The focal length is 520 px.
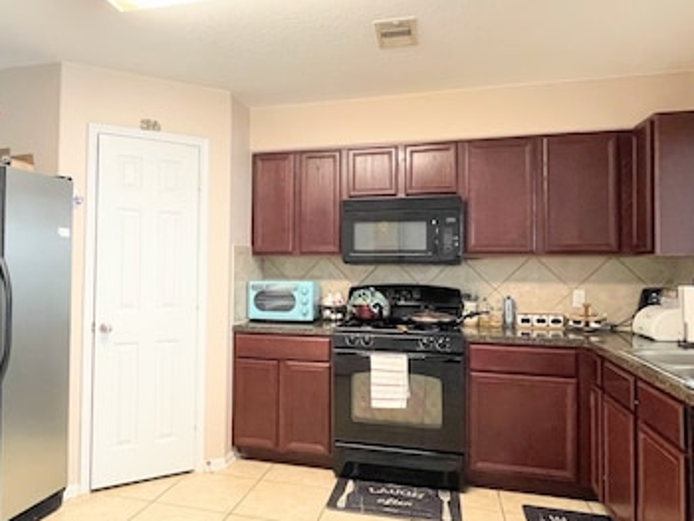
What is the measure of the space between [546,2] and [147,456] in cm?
317

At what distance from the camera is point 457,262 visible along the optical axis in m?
3.45

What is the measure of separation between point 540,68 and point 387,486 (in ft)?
8.67

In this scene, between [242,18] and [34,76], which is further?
[34,76]

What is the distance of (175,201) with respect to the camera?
3127mm

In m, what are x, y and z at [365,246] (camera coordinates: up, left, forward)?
(0.10, -0.10, 3.52)

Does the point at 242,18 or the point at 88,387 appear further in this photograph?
the point at 88,387

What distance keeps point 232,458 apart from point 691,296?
279cm

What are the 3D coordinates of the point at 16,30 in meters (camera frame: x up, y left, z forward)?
(1.14, 1.65, 2.38)

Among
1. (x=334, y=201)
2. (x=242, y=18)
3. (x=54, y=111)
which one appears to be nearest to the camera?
(x=242, y=18)

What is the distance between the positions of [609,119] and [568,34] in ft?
2.82

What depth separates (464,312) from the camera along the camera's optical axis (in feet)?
11.9

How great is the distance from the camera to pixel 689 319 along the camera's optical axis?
109 inches

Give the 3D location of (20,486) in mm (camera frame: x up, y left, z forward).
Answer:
(-1075, 1566, 2340)

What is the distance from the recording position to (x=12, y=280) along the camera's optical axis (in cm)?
229

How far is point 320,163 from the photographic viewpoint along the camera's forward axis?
11.9 feet

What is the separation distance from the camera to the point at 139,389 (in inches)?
118

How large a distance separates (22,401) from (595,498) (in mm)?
3051

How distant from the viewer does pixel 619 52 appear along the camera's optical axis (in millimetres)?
2957

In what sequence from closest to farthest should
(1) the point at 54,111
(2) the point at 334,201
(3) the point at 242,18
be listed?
(3) the point at 242,18 → (1) the point at 54,111 → (2) the point at 334,201

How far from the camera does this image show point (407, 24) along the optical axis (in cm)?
248

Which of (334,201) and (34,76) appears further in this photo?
(334,201)

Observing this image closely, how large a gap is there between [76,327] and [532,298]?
2876 millimetres
